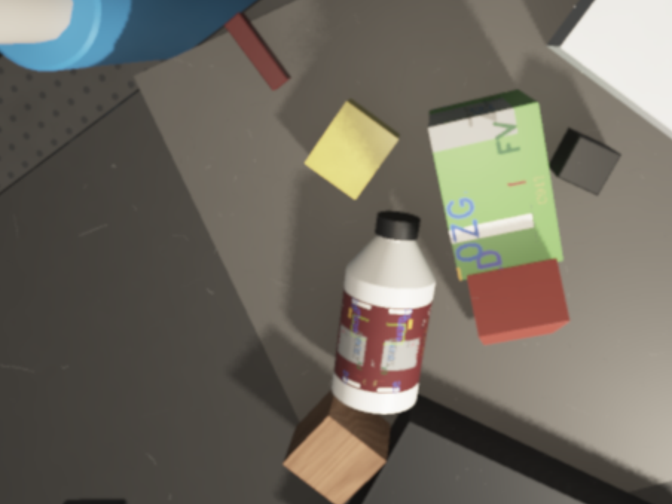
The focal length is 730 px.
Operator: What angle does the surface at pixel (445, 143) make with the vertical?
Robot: approximately 90 degrees
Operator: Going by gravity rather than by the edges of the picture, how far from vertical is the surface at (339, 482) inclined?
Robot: approximately 90 degrees
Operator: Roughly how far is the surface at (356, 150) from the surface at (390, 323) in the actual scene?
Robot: approximately 0.12m
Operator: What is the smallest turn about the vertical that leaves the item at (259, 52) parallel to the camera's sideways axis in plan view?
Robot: approximately 53 degrees
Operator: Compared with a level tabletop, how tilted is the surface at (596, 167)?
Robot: approximately 0 degrees
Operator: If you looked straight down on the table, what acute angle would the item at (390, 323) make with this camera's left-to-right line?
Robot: approximately 84 degrees
